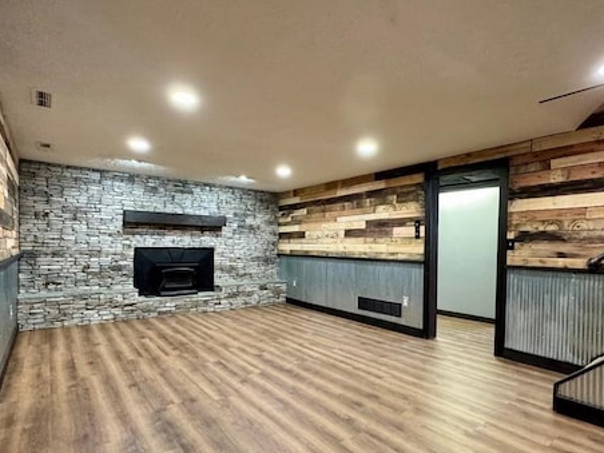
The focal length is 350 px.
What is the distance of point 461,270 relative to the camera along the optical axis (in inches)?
245

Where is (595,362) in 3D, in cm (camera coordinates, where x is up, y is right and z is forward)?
(-101, 216, 243)

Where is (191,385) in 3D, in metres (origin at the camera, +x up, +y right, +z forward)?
(-1.44, -0.98, 3.10)

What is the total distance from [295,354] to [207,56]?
3.10m

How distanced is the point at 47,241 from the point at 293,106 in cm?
469

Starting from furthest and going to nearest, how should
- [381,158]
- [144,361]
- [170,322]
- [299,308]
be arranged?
[299,308]
[170,322]
[381,158]
[144,361]

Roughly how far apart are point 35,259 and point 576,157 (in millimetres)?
7064

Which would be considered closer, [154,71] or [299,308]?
[154,71]

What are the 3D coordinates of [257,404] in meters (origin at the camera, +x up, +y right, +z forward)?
(-1.42, -0.35, 2.71)

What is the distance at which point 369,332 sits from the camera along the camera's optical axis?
5.13m

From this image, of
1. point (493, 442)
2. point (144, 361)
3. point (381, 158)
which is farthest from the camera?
point (381, 158)

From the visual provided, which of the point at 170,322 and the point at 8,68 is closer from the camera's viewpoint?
the point at 8,68

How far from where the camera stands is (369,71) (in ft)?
7.76

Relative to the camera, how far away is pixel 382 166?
17.1 ft

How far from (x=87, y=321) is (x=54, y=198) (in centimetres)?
195

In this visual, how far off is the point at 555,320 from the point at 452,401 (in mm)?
1553

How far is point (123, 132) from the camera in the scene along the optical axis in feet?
12.7

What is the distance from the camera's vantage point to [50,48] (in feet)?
7.34

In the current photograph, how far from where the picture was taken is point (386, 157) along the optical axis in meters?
4.66

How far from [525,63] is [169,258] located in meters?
6.07

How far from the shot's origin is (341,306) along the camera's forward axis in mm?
6178

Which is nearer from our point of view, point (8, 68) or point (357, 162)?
point (8, 68)

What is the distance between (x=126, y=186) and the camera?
20.3ft
